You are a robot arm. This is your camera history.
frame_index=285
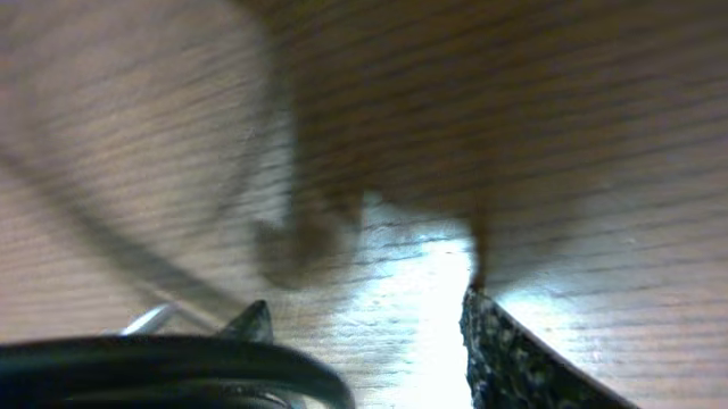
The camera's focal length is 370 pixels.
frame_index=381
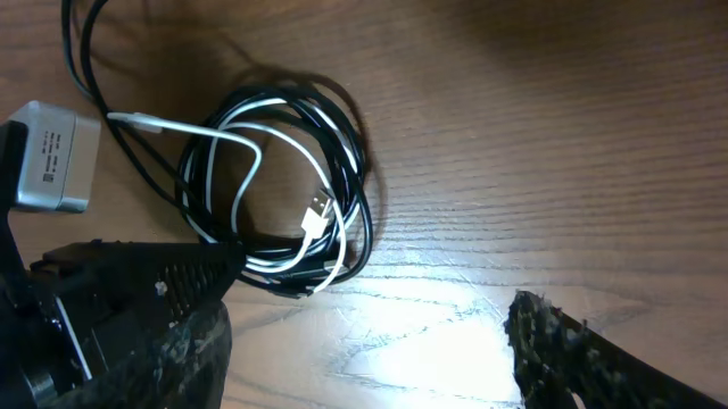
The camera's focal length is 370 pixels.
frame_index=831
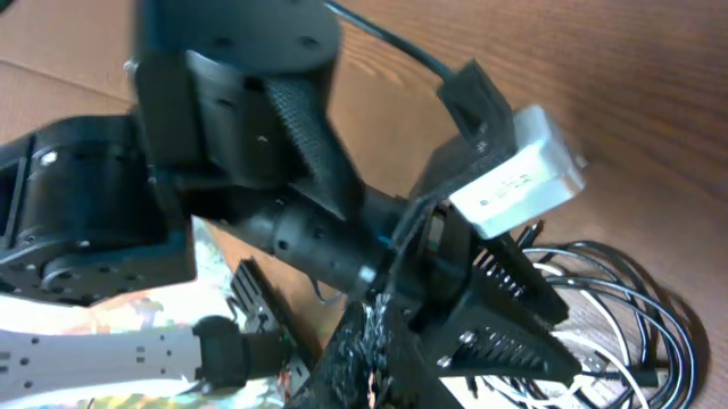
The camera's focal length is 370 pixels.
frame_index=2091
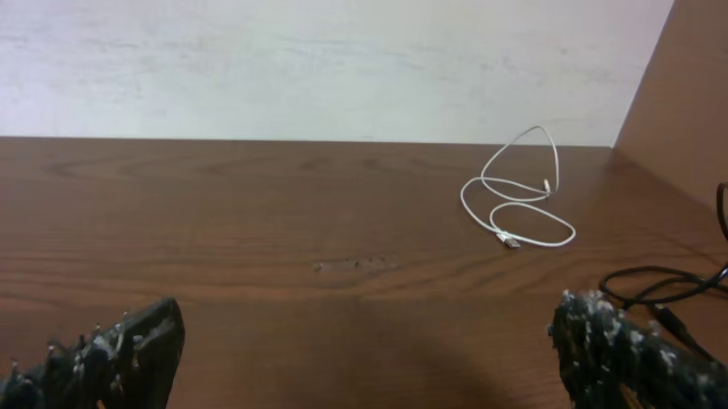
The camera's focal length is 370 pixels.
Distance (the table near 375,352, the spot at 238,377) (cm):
10
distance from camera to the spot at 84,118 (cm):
56
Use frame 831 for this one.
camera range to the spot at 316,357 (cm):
52
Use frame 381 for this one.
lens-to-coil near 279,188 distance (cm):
23
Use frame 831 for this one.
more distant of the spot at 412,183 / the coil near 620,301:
spot at 412,183
